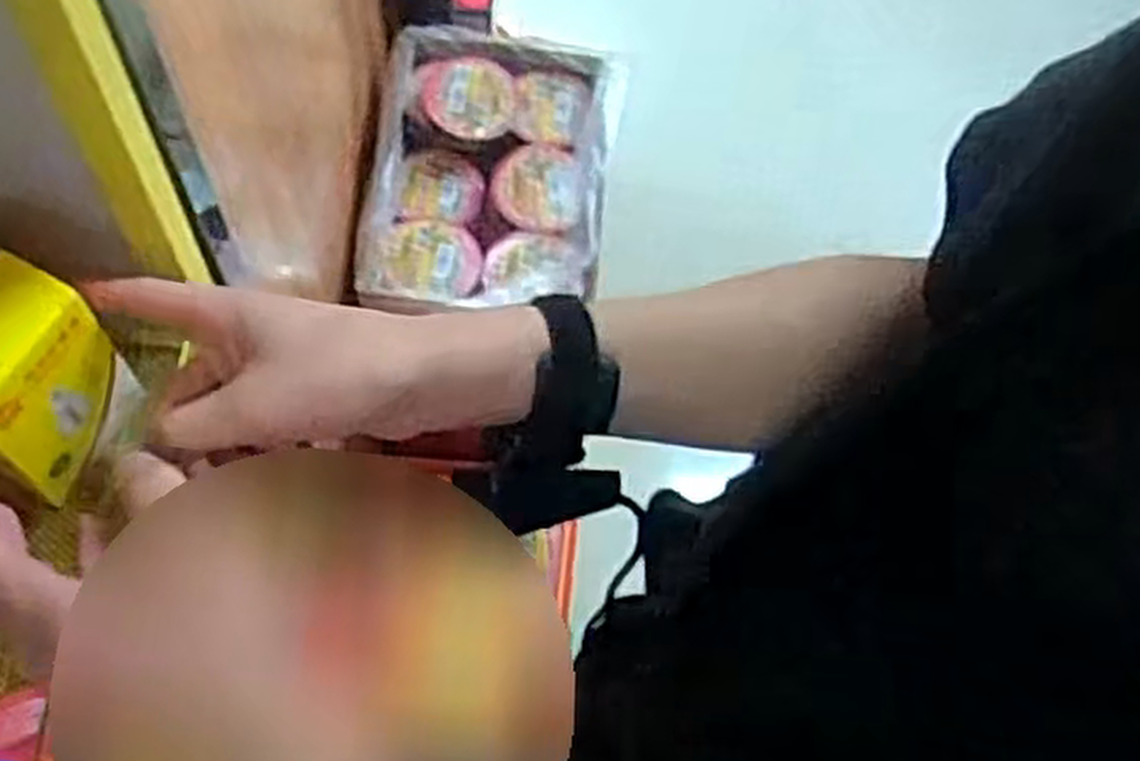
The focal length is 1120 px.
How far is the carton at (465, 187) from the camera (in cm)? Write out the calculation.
Opposite edges: (459, 25), (459, 309)
Actual span ≈ 26.9 cm
Span in pixels = 309 - 25 = 284 px
Depth = focal length · actual span / span in pixels = 1120 · 26.9 / 284 = 106.1 cm
